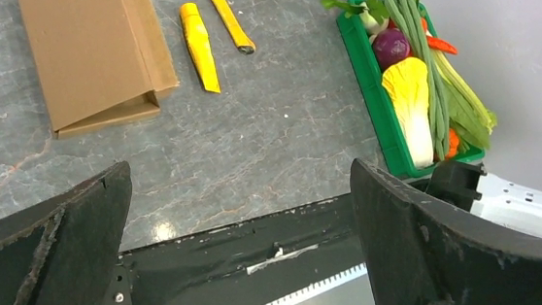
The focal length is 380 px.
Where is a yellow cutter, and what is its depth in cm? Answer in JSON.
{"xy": [196, 37], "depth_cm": 59.0}
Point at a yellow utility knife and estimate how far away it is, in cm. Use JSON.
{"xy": [244, 43], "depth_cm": 65.0}
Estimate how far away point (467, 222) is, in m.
0.085
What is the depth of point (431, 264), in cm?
8.7
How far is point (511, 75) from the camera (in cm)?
80.5
